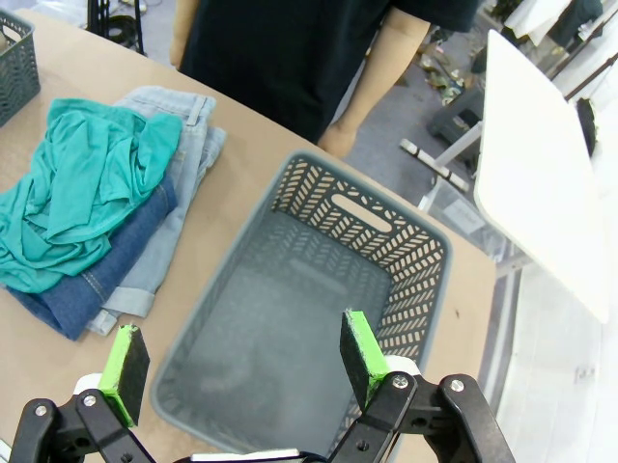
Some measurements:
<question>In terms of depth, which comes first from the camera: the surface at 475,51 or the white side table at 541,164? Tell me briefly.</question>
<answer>the white side table at 541,164</answer>
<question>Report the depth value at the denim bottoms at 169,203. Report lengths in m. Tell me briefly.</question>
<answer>Looks like 0.386 m.</answer>
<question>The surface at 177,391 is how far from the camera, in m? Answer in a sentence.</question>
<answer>I'd say 0.342 m.</answer>
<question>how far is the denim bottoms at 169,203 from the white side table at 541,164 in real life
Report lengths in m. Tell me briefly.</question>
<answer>Around 0.975 m.</answer>
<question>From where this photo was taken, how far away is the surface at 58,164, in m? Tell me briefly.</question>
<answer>About 0.304 m.</answer>
